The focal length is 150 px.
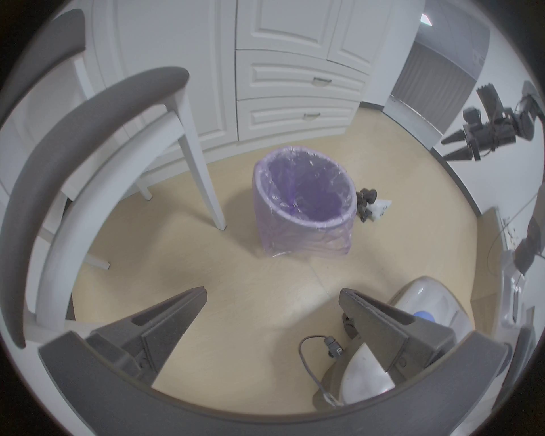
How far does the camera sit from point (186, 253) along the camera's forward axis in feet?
1.399

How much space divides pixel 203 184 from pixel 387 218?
75.2 centimetres

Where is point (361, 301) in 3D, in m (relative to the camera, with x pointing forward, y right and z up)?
(0.065, 0.048, -0.045)

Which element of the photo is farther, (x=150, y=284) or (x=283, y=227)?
(x=150, y=284)

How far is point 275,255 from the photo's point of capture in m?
0.447

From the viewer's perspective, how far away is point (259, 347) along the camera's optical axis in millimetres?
325

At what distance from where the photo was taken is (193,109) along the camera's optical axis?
0.391 m

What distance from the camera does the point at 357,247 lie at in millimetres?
505

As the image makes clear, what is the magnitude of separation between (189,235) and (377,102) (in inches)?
104.72

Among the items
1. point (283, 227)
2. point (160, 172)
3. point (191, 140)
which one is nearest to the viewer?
point (191, 140)

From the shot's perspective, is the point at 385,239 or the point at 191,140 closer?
the point at 191,140

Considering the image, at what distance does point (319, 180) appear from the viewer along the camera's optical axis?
1.261 feet

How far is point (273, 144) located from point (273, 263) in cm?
60.3

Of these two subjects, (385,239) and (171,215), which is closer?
(171,215)

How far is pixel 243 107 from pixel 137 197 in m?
0.589

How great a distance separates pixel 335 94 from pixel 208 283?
3.282ft

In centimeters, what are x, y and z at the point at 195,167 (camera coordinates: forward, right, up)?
(24.2, -14.1, 9.4)

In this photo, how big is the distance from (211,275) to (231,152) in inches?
21.17

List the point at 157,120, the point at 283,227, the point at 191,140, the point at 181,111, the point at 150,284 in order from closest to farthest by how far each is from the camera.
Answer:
the point at 157,120 < the point at 181,111 < the point at 191,140 < the point at 283,227 < the point at 150,284

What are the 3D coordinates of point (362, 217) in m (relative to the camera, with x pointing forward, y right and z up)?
(0.560, 0.380, 0.004)

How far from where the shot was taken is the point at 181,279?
38.7 centimetres

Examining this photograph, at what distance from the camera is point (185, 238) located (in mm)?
451

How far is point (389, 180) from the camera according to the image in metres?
0.743
